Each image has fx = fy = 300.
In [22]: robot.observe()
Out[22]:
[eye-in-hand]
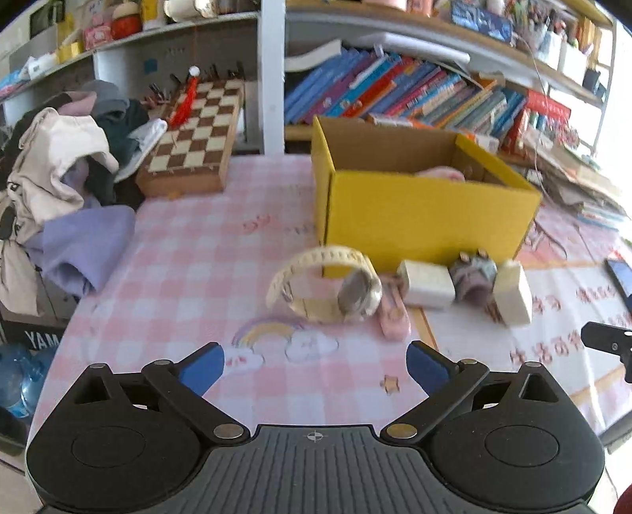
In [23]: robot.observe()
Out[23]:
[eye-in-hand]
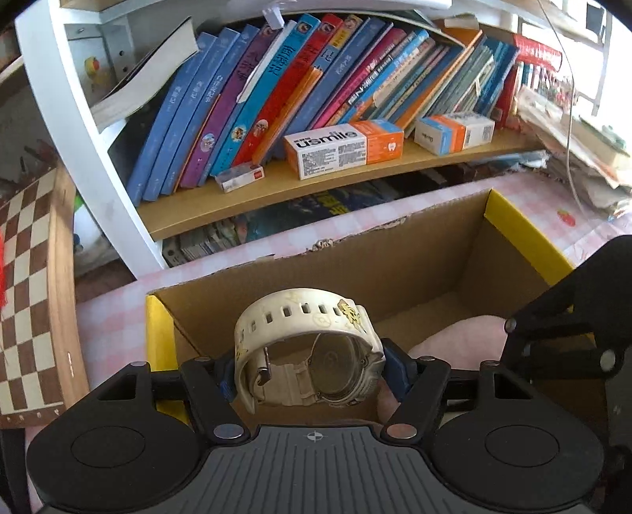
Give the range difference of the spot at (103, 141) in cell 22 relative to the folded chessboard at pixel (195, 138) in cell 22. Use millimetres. Approximately -100 millimeters.
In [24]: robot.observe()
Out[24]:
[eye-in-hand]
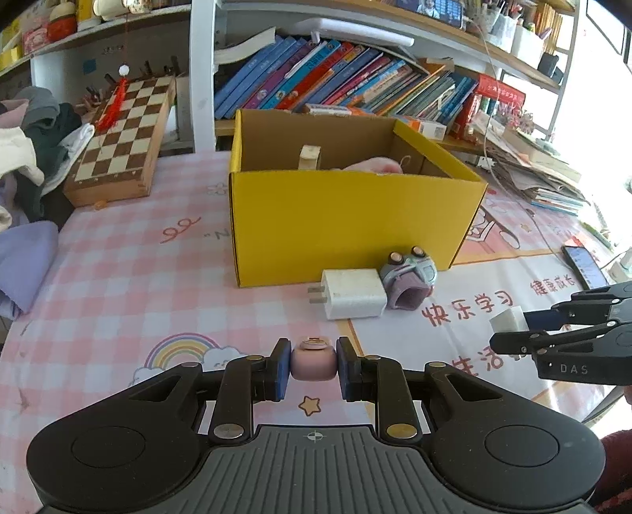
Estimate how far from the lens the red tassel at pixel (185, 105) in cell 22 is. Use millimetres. Approximately 464 millimeters.
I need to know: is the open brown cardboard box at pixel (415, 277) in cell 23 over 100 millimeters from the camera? Yes.
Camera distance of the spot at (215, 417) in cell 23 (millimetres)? Approximately 62 millimeters.
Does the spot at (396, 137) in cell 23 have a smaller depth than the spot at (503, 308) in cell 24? No.
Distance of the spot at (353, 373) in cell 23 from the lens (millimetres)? Approximately 125 millimeters.
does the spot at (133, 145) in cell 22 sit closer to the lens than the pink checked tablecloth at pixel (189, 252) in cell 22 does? No.
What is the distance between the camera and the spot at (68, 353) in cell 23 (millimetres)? Approximately 185 millimeters.
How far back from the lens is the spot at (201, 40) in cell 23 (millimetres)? Approximately 241 millimeters.
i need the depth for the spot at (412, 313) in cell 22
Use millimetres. Approximately 272 millimeters.
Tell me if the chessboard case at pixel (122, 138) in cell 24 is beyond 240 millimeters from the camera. Yes.
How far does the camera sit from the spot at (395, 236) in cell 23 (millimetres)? Approximately 175 millimeters.
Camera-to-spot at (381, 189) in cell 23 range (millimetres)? Approximately 518 millimeters.
